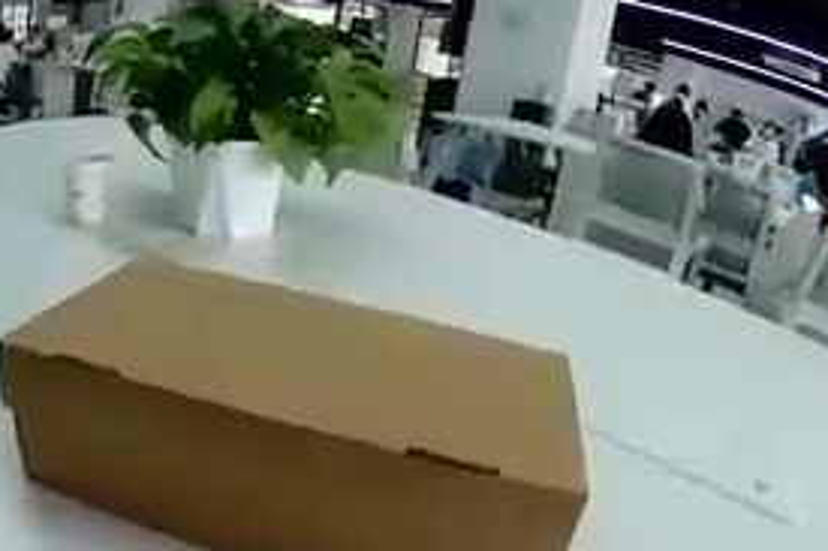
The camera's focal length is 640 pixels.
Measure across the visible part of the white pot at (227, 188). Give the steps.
Physical size ≈ 13.6 cm
Opposite edges: (171, 194), (277, 188)
Size in pixels = √((277 − 171)² + (194 − 188)²) = 106 px
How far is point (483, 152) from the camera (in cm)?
456.6
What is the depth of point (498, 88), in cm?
528.6
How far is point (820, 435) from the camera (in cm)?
54.1
